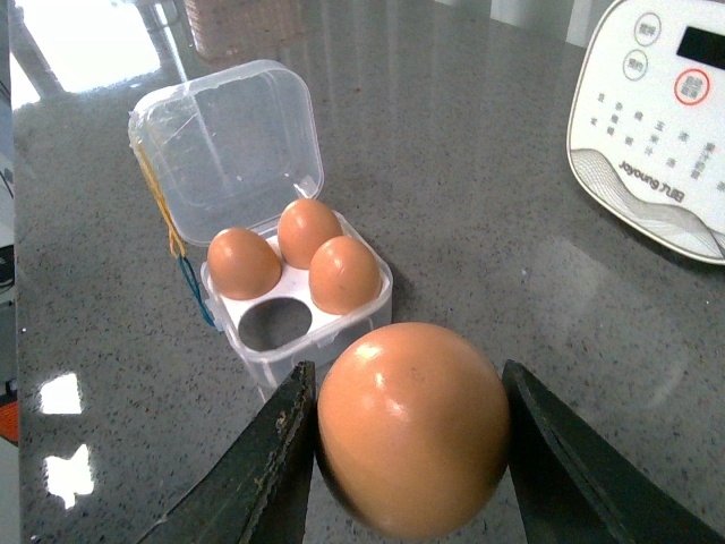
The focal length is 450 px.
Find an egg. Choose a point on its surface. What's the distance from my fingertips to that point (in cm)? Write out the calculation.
Where the fingertips would meet: pixel (398, 378), depth ≈ 10.0 cm
Egg: pixel (410, 426), depth ≈ 8.1 cm
Forward = object depth - fingertip depth = 8.1 - 10.0 = -1.9 cm
Right of the fingertips ≈ 0.1 cm
Down from the fingertips ≈ 0.4 cm
Total distance = √(forward² + right² + down²) = √((-1.9)² + 0.1² + 0.4²) = 1.9 cm
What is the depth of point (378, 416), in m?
0.082
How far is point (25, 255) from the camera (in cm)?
38.2
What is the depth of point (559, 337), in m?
0.269
